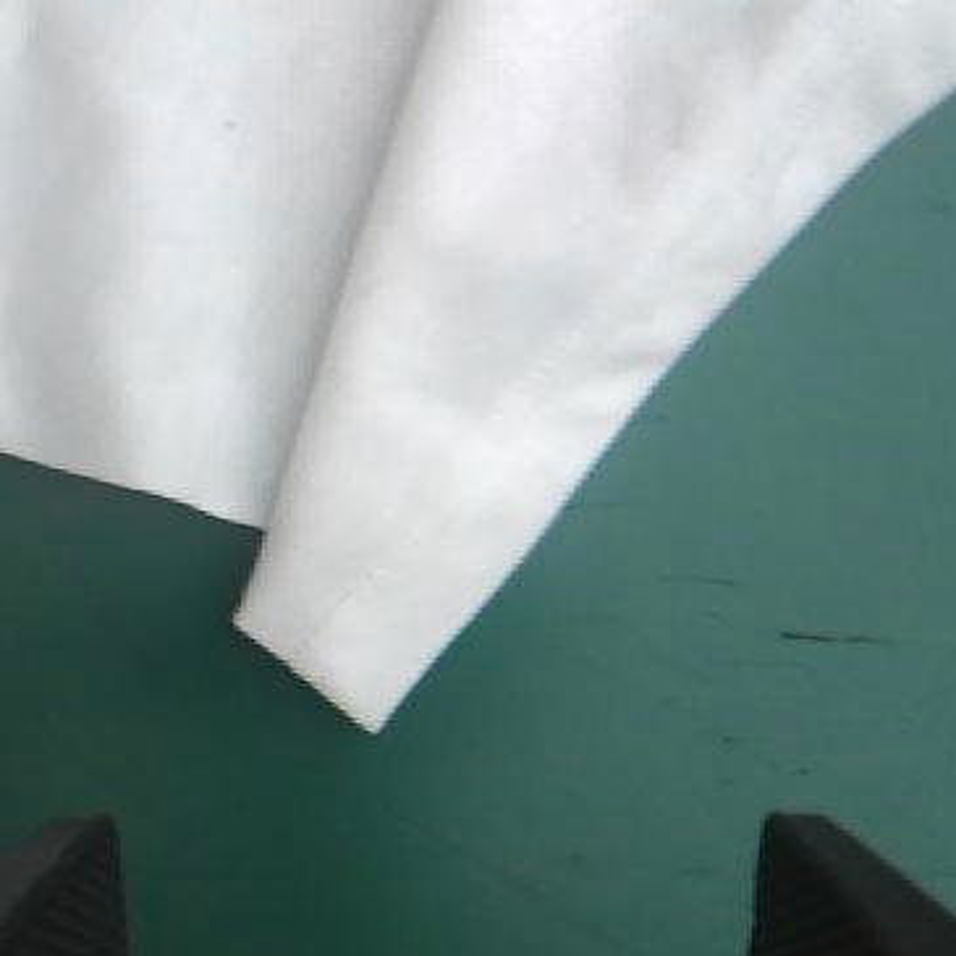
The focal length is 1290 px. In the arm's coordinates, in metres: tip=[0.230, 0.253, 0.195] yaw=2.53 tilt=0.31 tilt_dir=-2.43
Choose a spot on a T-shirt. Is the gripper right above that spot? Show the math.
T-shirt: at (365, 643)
Where the gripper would land: (376, 714)
Error right in the image ≈ -0.002 m
Error up in the image ≈ 0.012 m
Image right, in the arm's axes = (cos(yaw), sin(yaw)) = (cos(2.53), sin(2.53)) = (-0.819, 0.574)
Image up, in the arm's axes = (-sin(yaw), cos(yaw)) = (-0.574, -0.819)
Move = error right × image right + error up × image up = -0.002 × (-0.819, 0.574) + 0.012 × (-0.574, -0.819) = (-0.005, -0.011) m
New position = tip + move = (0.230, 0.253) + (-0.005, -0.011) = (0.225, 0.242) m
Distance to move = √((-0.005)² + (-0.011)²) = 0.012 m
Lined up (within 0.02 m)? 0.012 < 0.02, so yes
